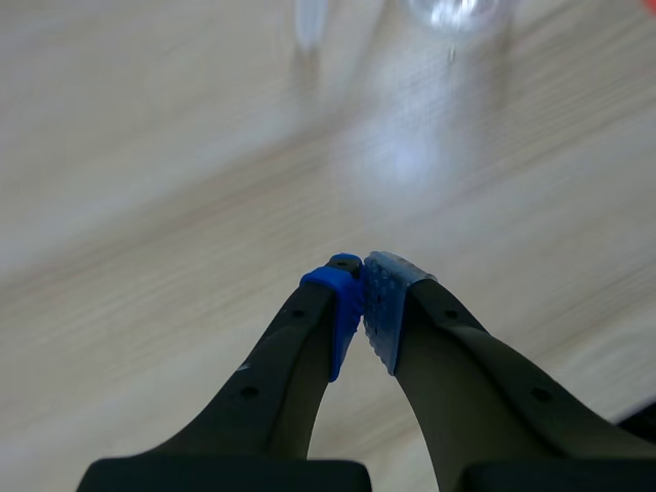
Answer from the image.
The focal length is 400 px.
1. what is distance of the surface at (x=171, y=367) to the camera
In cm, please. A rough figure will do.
Roughly 20 centimetres from the viewpoint.
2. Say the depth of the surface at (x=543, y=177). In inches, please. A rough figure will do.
It's 8 inches away.
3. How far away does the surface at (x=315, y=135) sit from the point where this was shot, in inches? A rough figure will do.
I'd say 9 inches.
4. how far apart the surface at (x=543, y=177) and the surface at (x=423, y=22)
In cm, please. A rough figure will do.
I get 12 centimetres.
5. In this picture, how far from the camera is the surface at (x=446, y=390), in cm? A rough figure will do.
It's about 8 centimetres away.
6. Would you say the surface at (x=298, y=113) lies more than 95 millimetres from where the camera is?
Yes
